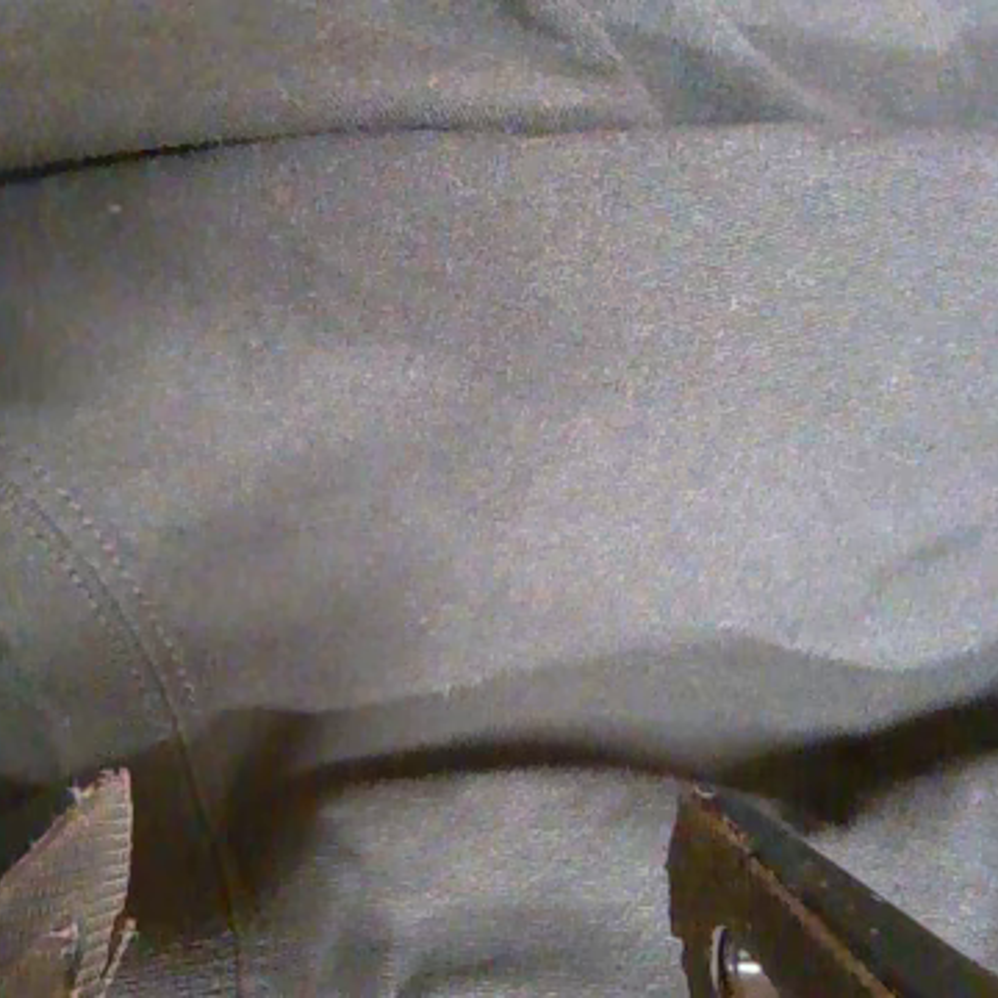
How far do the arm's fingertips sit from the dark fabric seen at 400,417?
The fingertips are 3.1 inches from the dark fabric seen at 400,417.
